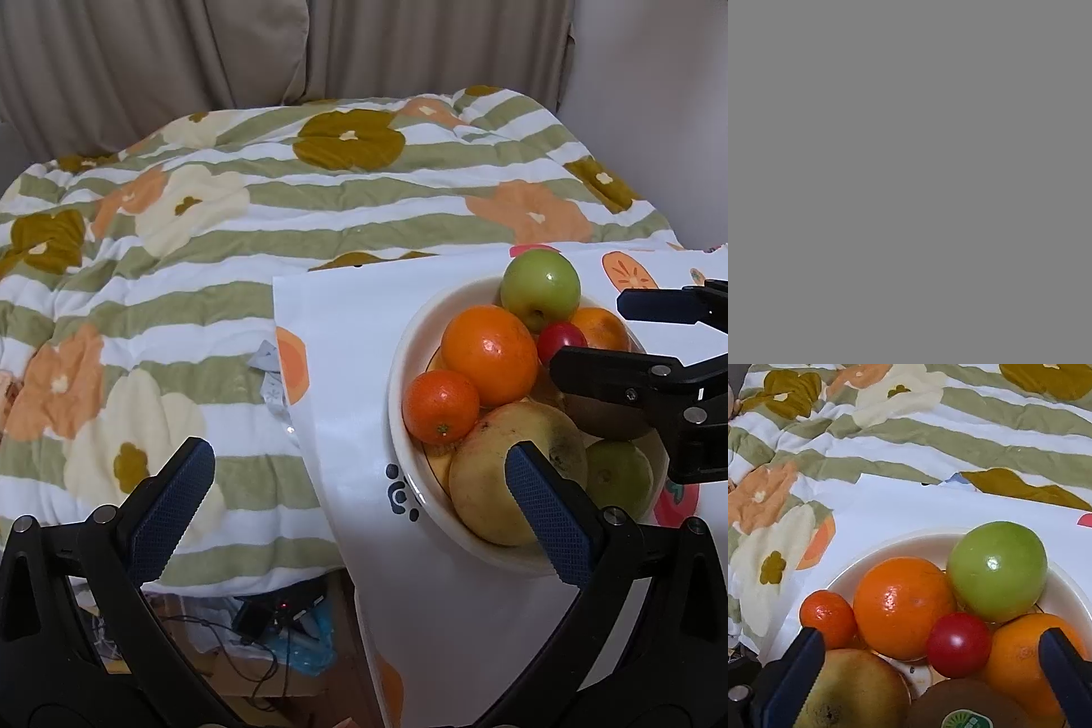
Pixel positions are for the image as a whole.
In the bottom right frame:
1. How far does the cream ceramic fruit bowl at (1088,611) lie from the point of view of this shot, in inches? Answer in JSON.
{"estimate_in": 5.8}
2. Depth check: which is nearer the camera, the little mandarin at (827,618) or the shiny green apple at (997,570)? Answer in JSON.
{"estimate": "shiny green apple"}
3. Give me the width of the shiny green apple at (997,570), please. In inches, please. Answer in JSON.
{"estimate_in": 2.0}
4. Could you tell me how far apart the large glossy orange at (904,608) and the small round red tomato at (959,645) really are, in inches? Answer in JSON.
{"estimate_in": 1.5}
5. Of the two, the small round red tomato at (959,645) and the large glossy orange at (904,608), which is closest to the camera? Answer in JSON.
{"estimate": "small round red tomato"}
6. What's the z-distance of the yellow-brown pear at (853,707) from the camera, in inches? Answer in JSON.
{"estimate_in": 4.9}
